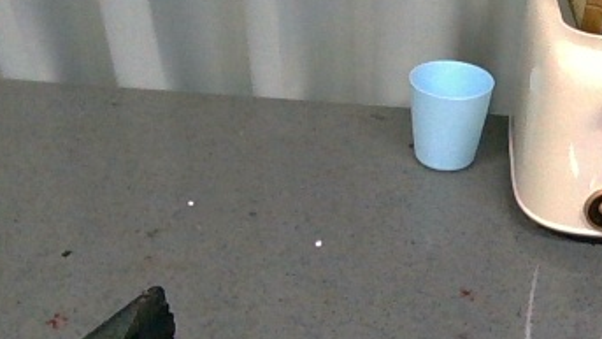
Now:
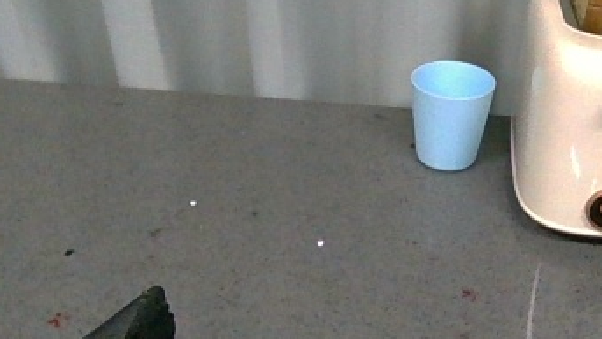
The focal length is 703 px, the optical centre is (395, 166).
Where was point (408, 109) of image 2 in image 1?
[406, 109]
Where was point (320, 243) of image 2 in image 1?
[318, 243]
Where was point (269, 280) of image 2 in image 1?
[267, 280]
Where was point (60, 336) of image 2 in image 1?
[58, 337]
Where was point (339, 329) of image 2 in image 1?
[337, 329]
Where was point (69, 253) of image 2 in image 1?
[66, 254]
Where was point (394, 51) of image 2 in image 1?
[392, 51]
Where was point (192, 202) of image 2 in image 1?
[190, 203]
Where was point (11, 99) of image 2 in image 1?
[8, 99]
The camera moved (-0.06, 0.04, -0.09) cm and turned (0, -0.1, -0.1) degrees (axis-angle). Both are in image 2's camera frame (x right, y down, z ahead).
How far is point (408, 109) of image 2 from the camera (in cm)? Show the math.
Match in image 1: (406, 109)
Lens distortion: small
Corrected for the turn = (406, 109) rotated by (0, 0.1, 0.1) degrees = (407, 109)
Disparity in x = 407 - 408 = -1 px, too small to triangulate
Depth by eye ~ 77.5 cm
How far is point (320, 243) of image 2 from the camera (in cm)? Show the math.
Match in image 1: (318, 243)
Lens distortion: small
Corrected for the turn = (318, 243) rotated by (0, 0.1, 0.1) degrees = (319, 243)
Disparity in x = 319 - 320 = -1 px, too small to triangulate
Depth by eye ~ 56.6 cm
